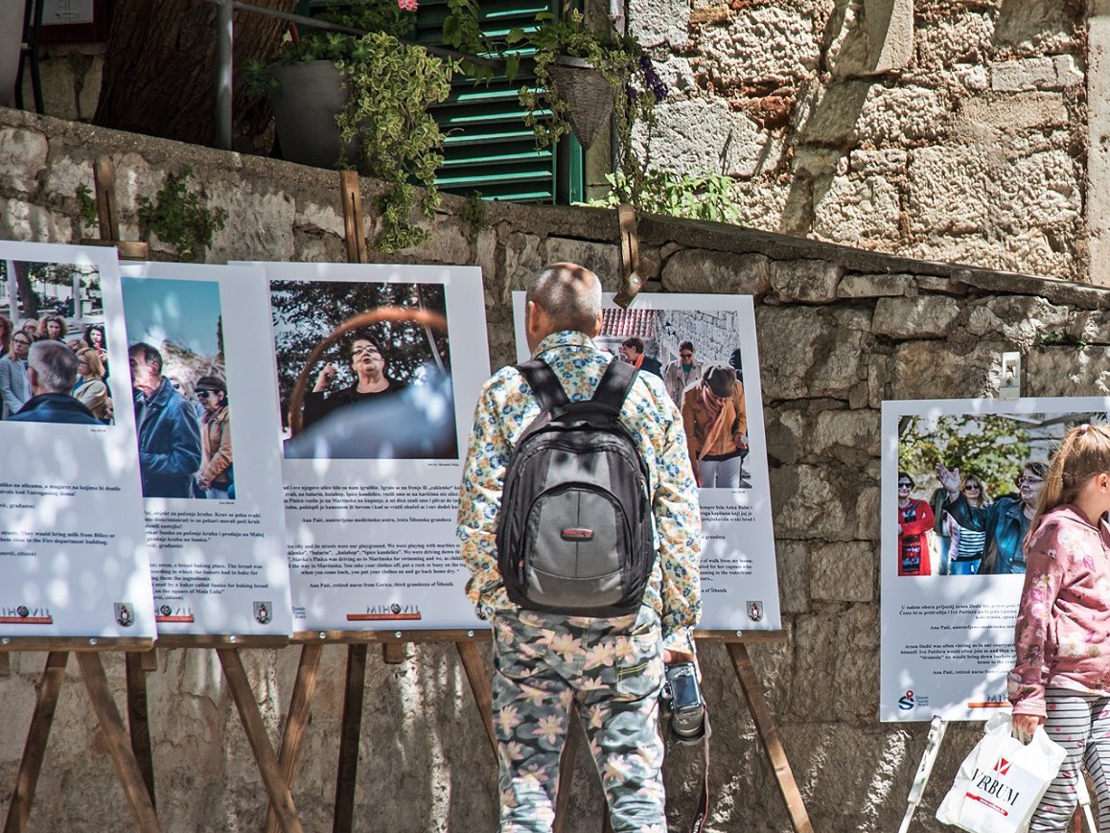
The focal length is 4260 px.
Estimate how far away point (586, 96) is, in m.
14.734
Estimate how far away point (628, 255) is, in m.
12.578
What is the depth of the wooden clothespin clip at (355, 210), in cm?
1197.7
